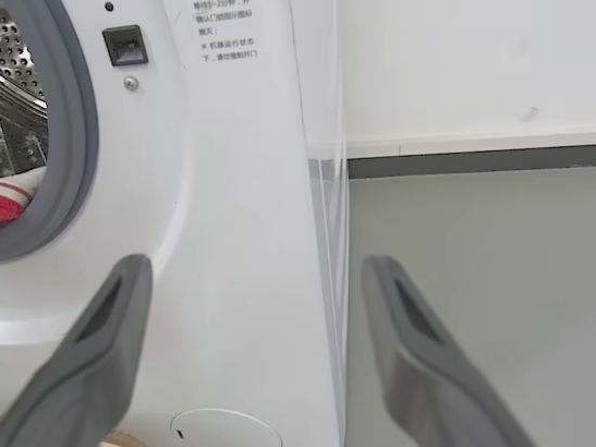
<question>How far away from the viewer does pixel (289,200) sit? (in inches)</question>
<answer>Roughly 13.4 in from the viewpoint.</answer>
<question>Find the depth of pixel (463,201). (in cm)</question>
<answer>It's roughly 94.7 cm from the lens.</answer>
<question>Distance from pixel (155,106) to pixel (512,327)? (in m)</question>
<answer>Best guess: 0.575 m.</answer>
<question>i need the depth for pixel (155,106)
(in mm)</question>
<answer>The depth is 326 mm.</answer>
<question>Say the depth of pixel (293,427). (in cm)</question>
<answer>Roughly 50.9 cm from the viewpoint.</answer>
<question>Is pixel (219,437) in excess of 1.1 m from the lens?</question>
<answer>no</answer>
